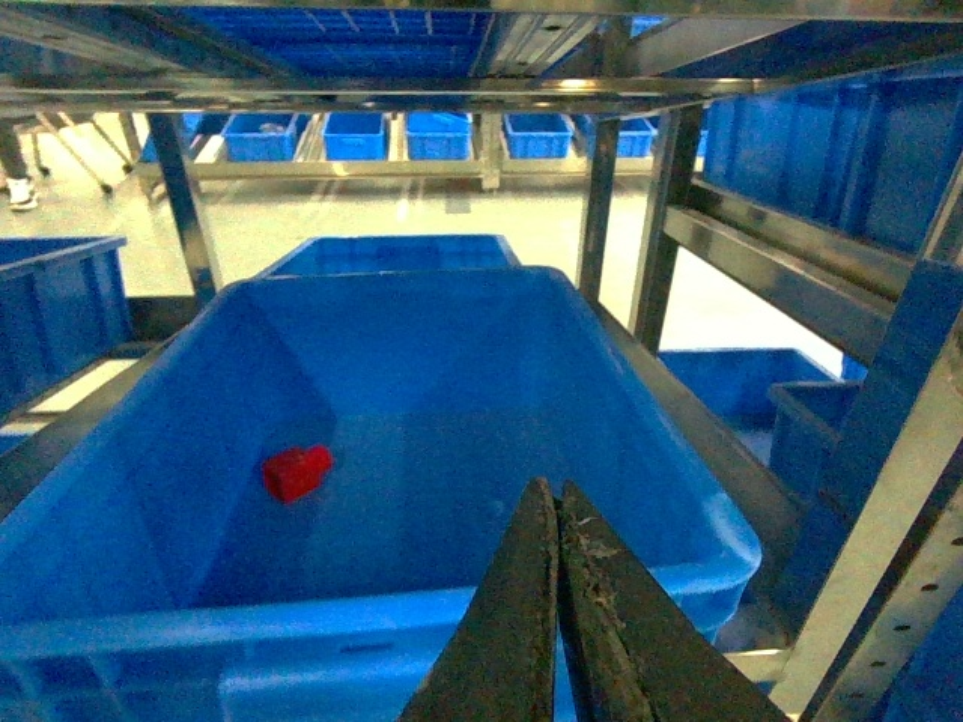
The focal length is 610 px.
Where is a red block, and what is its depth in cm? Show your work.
Position in the image: (298, 471)
Edges: (287, 450), (309, 493)
Size in the image = √((309 - 287)² + (493 - 450)²) = 48 px
Real size ≈ 4.3 cm
Distance = focal length · real size / size in the image = 610 · 4.3 / 48 = 54.6 cm
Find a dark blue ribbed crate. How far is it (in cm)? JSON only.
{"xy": [647, 453], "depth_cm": 34.4}
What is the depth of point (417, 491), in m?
0.553
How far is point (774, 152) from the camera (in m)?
0.826
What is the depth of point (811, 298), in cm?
58.5
